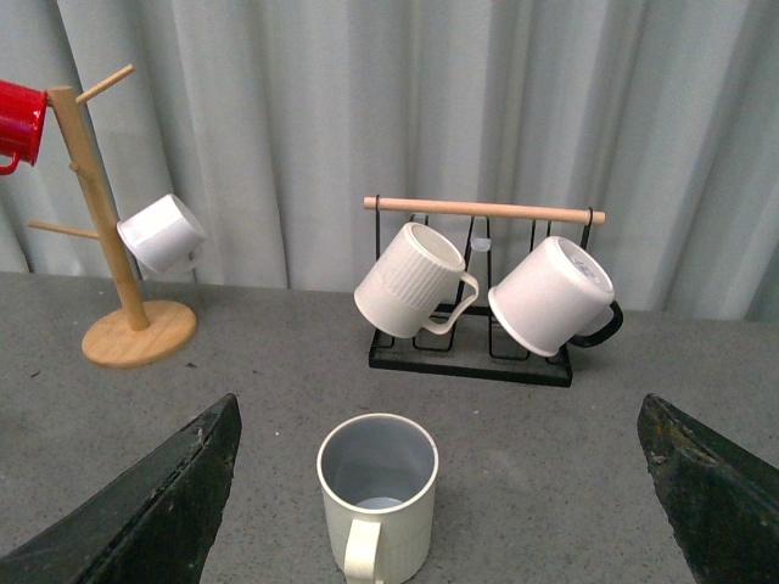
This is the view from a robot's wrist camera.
would 0.1 m of forward travel leave the gripper short of the cup at column 379, row 499
Answer yes or no.

yes

In the wrist image, what vertical offset does the cup at column 379, row 499 have from the end effector's pointing axis?

down 0.278 m

Could you tell me how far to the left or right the cup at column 379, row 499 is from the fingers?

left 0.018 m

